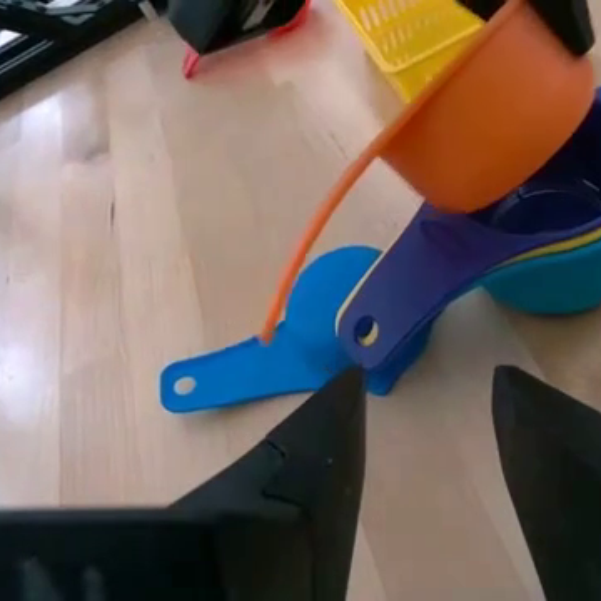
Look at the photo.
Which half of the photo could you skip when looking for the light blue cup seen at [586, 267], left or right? left
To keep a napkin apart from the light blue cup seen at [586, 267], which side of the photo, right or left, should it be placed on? left
